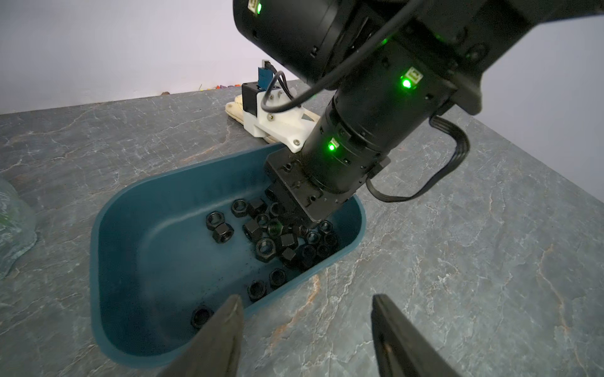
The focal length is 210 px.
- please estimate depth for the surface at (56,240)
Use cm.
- roughly 23.3 cm
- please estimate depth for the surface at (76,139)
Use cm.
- roughly 32.5 cm
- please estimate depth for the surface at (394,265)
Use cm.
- roughly 27.4 cm
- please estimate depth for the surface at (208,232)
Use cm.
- roughly 26.1 cm
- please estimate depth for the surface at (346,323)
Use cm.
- roughly 22.5 cm
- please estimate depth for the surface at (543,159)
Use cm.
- roughly 48.2 cm
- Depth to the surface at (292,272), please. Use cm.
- roughly 24.6 cm
